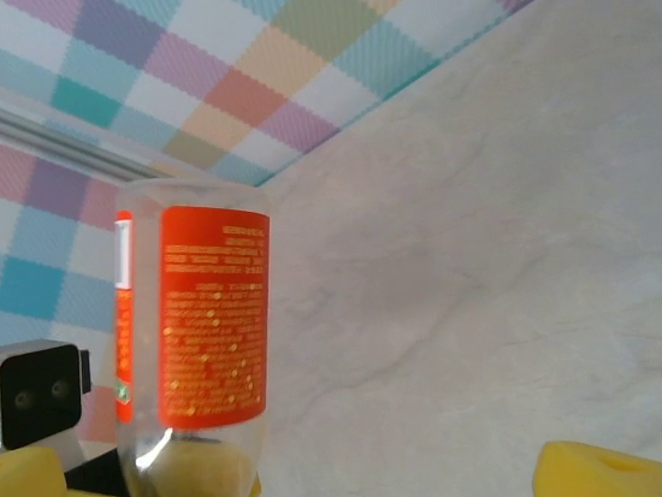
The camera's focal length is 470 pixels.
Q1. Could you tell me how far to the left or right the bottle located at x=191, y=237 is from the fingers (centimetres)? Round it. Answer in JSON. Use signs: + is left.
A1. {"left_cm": 3}

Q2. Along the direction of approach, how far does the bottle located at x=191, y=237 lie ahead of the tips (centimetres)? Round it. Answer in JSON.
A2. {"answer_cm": 8}

